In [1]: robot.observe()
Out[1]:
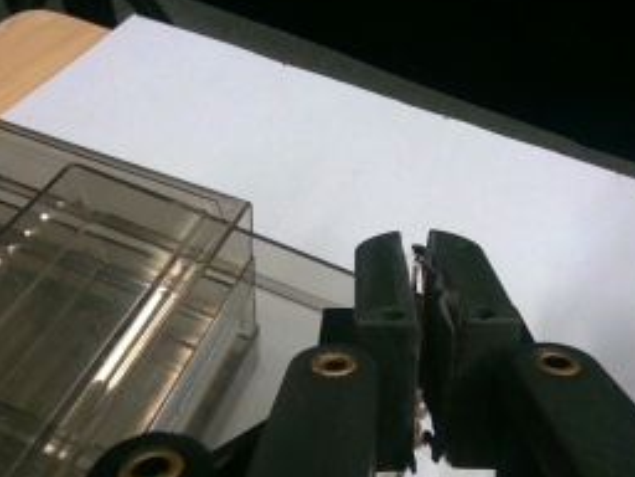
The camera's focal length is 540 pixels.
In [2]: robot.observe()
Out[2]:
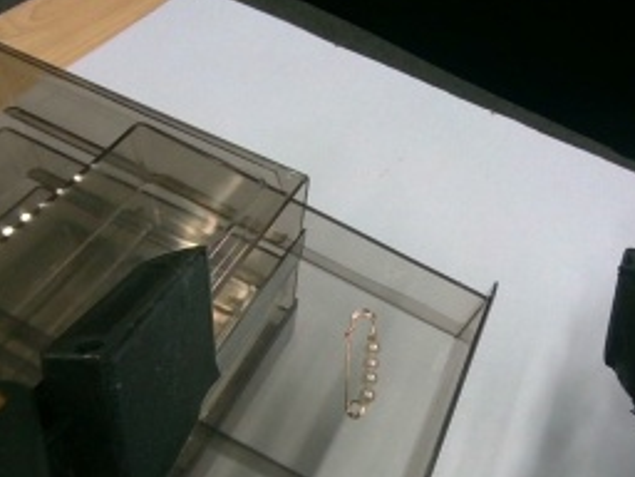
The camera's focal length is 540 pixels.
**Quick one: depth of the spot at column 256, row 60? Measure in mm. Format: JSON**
{"answer_mm": 392}

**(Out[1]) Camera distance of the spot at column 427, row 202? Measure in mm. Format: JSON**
{"answer_mm": 334}

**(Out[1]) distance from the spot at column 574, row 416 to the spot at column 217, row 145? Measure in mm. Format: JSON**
{"answer_mm": 319}

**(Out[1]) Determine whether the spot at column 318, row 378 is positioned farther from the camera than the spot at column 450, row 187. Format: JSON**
{"answer": false}

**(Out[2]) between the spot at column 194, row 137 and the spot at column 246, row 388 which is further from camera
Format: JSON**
{"answer": "spot at column 246, row 388"}

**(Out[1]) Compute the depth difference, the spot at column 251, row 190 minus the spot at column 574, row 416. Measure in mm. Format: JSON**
{"answer_mm": 272}

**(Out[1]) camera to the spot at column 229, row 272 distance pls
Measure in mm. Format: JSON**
{"answer_mm": 182}

